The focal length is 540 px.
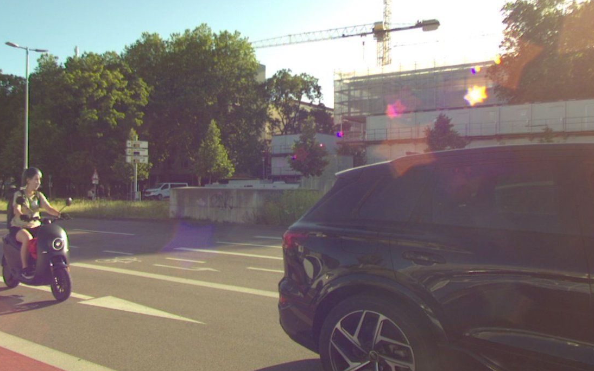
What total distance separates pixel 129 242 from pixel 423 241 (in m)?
10.9

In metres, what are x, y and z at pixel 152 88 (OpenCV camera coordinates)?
(-19.12, -12.44, 69.18)

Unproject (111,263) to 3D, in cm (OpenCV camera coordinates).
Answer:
(-347, 141, 977)

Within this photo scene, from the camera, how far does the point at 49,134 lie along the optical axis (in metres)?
58.0

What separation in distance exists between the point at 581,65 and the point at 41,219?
6486cm

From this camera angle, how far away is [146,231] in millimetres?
15876

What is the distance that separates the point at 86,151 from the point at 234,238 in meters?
53.9

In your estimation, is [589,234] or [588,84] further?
[588,84]

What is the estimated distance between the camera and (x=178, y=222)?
58.7 ft

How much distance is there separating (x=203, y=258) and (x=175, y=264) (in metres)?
0.83

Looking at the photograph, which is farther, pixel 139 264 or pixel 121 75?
pixel 121 75

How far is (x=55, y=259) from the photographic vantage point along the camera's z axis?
6922mm

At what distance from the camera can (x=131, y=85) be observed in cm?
6542

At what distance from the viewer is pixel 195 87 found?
76815 millimetres

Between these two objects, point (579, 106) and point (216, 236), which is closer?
point (216, 236)

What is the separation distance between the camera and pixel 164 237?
14037 millimetres

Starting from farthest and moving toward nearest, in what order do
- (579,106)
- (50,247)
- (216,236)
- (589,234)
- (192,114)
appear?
(192,114)
(579,106)
(216,236)
(50,247)
(589,234)

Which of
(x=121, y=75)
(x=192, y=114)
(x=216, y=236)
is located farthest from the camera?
(x=192, y=114)

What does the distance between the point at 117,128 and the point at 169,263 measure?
56.2 meters

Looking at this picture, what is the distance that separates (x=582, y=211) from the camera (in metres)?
2.98

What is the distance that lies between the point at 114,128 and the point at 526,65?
1764 inches

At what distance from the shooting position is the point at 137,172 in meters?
44.9

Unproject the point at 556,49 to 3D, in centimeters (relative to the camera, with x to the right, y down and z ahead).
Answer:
(2416, -1249, 5387)
